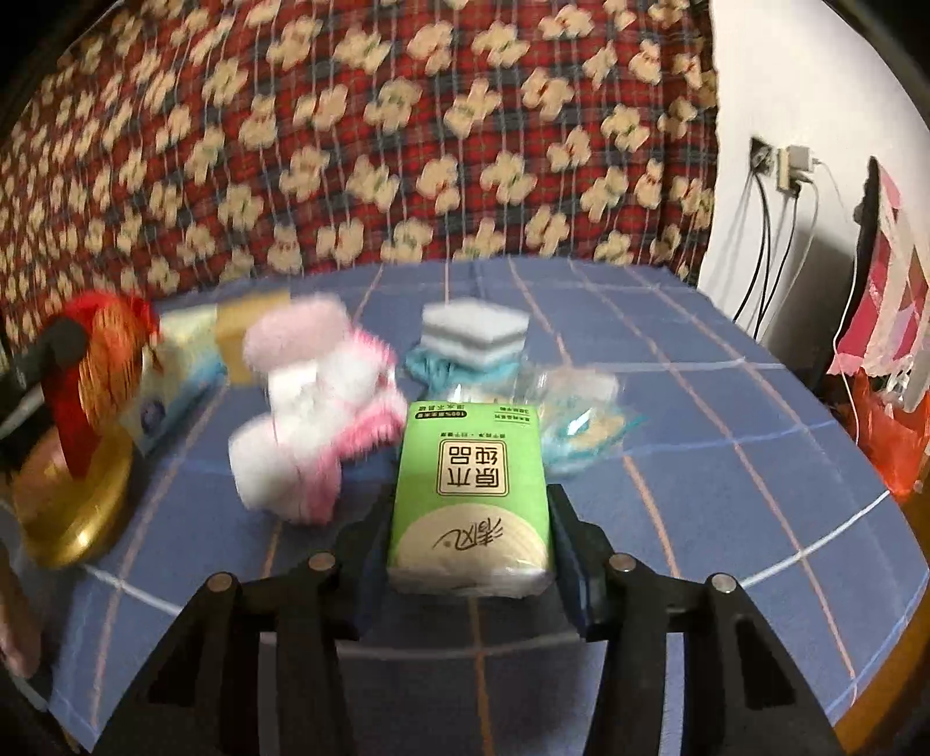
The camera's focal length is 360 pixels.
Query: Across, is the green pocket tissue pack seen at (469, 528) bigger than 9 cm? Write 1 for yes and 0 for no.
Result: 0
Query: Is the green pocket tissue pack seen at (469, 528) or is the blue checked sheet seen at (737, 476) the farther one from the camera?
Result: blue checked sheet
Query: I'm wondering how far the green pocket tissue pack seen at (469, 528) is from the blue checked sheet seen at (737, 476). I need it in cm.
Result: 17.6
